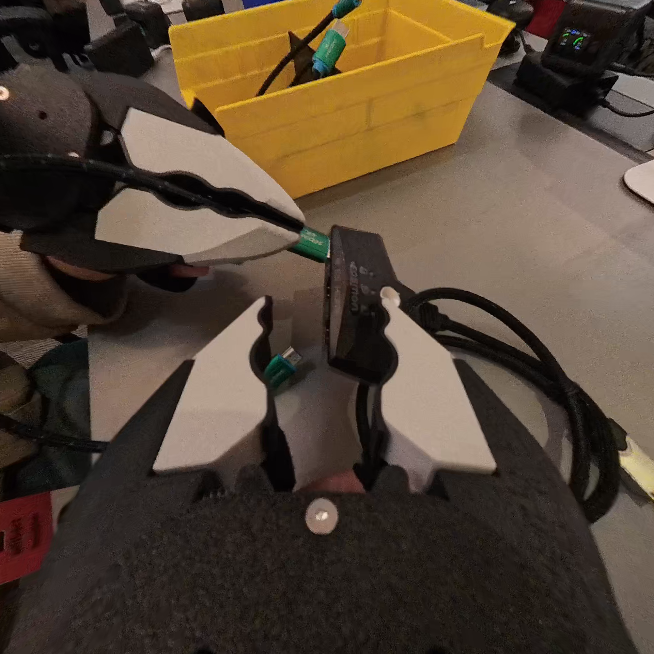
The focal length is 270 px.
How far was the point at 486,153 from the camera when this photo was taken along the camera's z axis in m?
0.327

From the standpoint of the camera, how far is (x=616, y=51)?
0.323m

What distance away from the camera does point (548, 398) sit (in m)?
0.189

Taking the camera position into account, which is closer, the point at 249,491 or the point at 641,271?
the point at 249,491

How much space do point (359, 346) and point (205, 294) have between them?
0.177 m

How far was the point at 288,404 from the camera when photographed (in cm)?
19.7

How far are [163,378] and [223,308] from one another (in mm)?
73

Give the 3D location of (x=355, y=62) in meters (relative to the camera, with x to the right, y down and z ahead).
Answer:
(0.040, -0.371, 0.385)

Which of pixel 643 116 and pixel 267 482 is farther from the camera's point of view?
pixel 643 116

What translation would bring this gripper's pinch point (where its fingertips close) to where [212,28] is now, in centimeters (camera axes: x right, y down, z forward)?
(-12.8, -32.0, 15.5)

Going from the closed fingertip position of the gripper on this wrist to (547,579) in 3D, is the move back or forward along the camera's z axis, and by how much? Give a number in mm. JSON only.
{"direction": "back", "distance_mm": 107}

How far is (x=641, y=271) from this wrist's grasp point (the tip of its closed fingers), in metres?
0.282

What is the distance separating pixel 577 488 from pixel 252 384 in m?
0.195

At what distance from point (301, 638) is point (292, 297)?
218 millimetres

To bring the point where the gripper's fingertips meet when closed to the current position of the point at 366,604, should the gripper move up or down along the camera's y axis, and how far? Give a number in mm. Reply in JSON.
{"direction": "down", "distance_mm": 56}

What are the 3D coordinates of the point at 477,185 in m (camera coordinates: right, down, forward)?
(0.164, -0.154, 0.299)

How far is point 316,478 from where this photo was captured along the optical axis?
0.173 m

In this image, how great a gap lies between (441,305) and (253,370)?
0.616 feet

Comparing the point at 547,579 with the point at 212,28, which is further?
the point at 212,28

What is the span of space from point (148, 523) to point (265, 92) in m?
0.476

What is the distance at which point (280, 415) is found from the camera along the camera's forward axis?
0.635 ft

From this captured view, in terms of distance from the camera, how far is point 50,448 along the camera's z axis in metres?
0.251

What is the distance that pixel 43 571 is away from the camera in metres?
0.046

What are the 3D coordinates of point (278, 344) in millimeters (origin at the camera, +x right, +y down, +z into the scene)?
(-39, 14, 220)

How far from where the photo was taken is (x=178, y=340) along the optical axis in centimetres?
22.7

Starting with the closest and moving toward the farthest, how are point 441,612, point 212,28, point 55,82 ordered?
point 441,612 → point 55,82 → point 212,28

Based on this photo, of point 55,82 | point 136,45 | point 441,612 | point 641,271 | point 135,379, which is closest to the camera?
point 441,612
